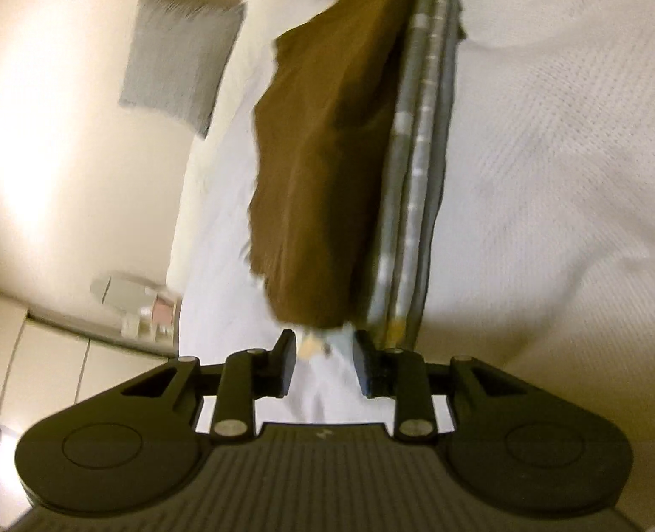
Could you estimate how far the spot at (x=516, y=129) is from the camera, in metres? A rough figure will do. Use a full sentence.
Measured from the camera, the spot at (x=516, y=129) is 0.10 m away.
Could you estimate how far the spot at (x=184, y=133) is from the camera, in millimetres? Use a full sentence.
Looking through the camera, the spot at (x=184, y=133) is about 1170 mm away.
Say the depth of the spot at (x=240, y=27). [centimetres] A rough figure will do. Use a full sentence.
The spot at (x=240, y=27) has a depth from the camera of 68 cm.
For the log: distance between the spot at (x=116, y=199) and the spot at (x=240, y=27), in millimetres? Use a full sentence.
distance from the spot at (x=116, y=199) to the spot at (x=240, y=27) is roughly 1116 mm
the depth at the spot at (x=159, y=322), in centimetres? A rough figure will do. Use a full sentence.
Along the camera's viewing axis, the spot at (x=159, y=322) is 194 cm out.
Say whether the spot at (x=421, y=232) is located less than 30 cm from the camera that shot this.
Yes.
